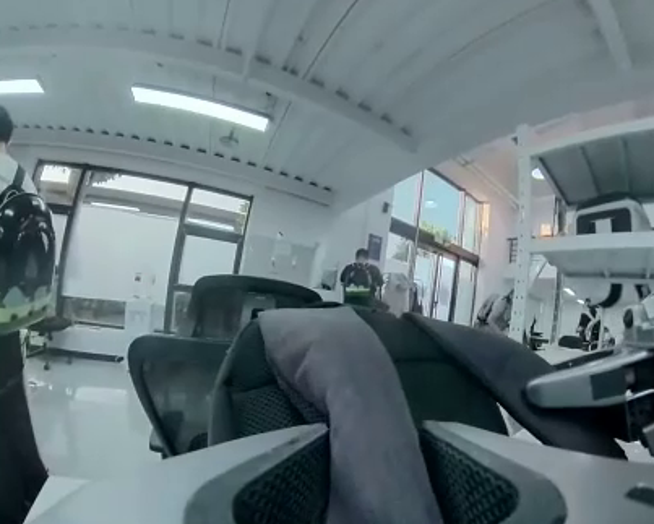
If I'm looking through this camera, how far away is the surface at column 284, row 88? approx. 190 cm
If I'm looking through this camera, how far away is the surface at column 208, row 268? approx. 374 cm
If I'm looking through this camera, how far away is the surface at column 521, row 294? approx. 72 cm
